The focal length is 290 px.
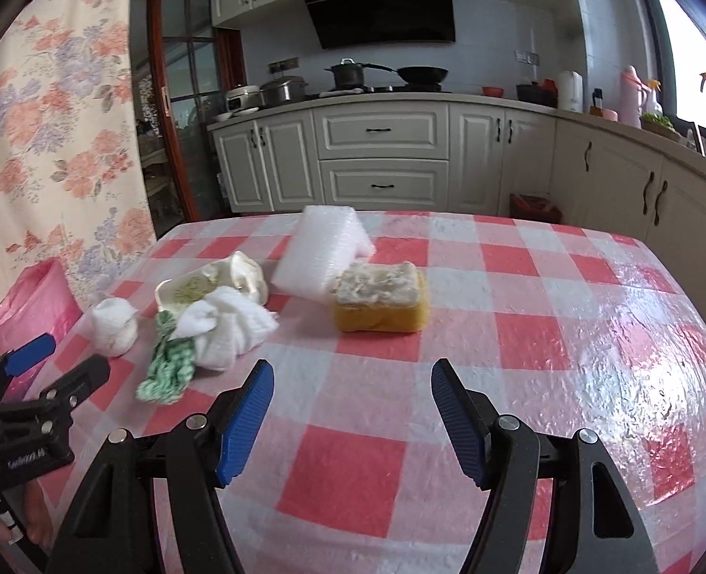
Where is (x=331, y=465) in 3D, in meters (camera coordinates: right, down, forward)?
(-0.011, 0.094, 0.133)

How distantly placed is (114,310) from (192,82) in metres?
2.228

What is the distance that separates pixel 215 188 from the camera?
2028mm

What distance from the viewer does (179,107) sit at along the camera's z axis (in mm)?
1480

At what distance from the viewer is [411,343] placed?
7.75 inches

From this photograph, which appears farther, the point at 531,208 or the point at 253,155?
the point at 253,155

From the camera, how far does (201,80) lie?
1557 millimetres

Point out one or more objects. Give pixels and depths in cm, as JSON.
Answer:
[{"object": "tissue", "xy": [113, 331], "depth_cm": 18.7}, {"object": "yellow sponge", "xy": [381, 302], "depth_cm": 19.4}]

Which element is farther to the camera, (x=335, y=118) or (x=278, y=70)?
(x=278, y=70)

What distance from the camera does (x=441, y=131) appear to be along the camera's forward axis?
129.5 cm

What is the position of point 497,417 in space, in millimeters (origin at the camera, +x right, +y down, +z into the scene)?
(44, 40, 74)

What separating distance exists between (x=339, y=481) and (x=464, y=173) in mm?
1569

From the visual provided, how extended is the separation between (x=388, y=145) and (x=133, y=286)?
1436 millimetres

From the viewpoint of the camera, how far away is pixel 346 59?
1.403m

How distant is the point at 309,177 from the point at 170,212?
109.7cm

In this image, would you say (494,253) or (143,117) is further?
(143,117)

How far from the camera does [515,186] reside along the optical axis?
1.327 metres

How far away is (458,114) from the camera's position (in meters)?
1.214
